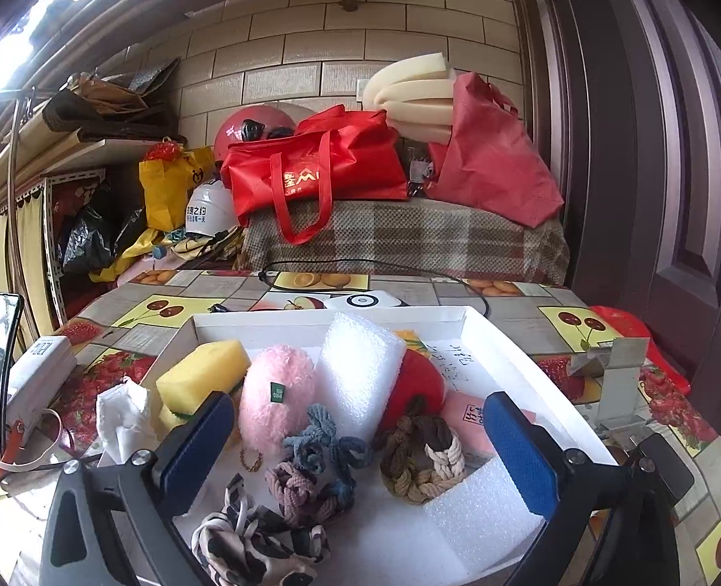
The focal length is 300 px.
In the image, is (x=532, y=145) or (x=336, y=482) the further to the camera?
(x=532, y=145)

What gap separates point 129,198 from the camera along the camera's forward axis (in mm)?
754

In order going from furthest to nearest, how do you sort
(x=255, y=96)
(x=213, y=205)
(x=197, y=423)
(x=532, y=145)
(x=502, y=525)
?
1. (x=255, y=96)
2. (x=213, y=205)
3. (x=532, y=145)
4. (x=502, y=525)
5. (x=197, y=423)

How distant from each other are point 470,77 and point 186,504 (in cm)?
69.8

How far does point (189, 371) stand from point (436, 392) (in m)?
0.154

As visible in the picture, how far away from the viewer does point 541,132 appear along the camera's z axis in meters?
0.604

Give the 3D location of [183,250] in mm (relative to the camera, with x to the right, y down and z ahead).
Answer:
(-463, -116, 676)

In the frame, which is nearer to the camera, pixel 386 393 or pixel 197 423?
pixel 197 423

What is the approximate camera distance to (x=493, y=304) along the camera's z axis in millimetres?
406

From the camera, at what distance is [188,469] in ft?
0.211

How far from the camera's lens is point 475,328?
29.0 centimetres

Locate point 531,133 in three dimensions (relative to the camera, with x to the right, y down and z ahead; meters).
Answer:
(0.484, -0.458, 0.652)

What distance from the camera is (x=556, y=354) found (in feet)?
0.944

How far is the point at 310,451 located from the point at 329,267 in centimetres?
51.5

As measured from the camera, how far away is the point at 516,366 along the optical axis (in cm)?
22.5

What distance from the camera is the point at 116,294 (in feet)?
1.335

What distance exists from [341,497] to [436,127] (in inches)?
28.10

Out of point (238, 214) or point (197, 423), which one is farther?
point (238, 214)

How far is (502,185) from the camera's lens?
1.650ft

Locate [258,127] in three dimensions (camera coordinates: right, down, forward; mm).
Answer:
(-252, -414, 628)

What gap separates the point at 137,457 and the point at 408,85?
28.43 inches

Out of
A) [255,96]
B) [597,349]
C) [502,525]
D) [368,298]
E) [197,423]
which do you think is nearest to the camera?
[197,423]

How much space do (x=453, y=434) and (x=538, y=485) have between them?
0.302 feet
